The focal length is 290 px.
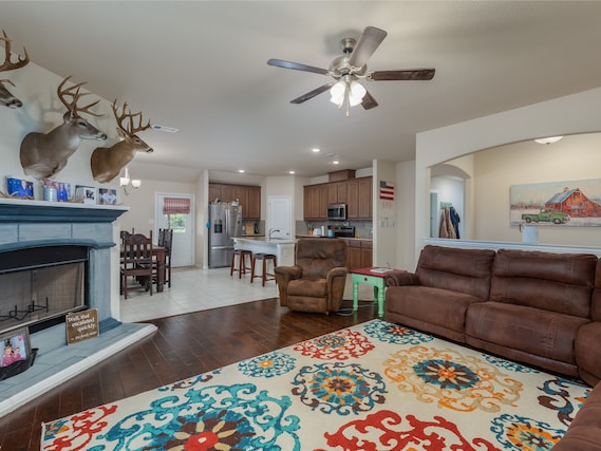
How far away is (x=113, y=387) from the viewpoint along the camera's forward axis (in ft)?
7.36

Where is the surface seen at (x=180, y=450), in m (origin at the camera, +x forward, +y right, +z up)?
(1.59, -0.66, -1.23)

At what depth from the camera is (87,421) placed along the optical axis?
185 cm

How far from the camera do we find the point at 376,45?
1695 mm

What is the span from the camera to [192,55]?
7.75 ft

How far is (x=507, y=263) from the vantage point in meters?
2.99

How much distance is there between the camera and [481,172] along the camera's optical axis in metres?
5.30

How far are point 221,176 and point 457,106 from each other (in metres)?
6.38

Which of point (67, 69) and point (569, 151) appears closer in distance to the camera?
point (67, 69)

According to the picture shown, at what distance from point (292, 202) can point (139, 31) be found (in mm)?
6392

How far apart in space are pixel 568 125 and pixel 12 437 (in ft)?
17.2

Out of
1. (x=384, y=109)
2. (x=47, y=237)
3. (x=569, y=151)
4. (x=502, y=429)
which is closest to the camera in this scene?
(x=502, y=429)

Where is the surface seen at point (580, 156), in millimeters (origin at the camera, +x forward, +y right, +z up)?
(4126, 4182, 1026)

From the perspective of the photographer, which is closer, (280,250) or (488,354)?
(488,354)

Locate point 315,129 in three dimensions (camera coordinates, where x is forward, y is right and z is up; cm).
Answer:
(415, 22, 140)

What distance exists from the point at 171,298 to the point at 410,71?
4.61 m

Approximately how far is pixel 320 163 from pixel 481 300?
14.7 feet

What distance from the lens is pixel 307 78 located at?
8.68 ft

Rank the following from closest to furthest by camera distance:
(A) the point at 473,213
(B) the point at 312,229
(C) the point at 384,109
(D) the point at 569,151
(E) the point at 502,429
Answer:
(E) the point at 502,429 < (C) the point at 384,109 < (D) the point at 569,151 < (A) the point at 473,213 < (B) the point at 312,229

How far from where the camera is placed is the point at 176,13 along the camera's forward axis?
6.14 ft

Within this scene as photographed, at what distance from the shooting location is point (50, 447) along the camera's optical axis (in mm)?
1636

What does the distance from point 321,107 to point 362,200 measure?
12.3 feet

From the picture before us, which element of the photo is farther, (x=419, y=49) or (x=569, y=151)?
(x=569, y=151)
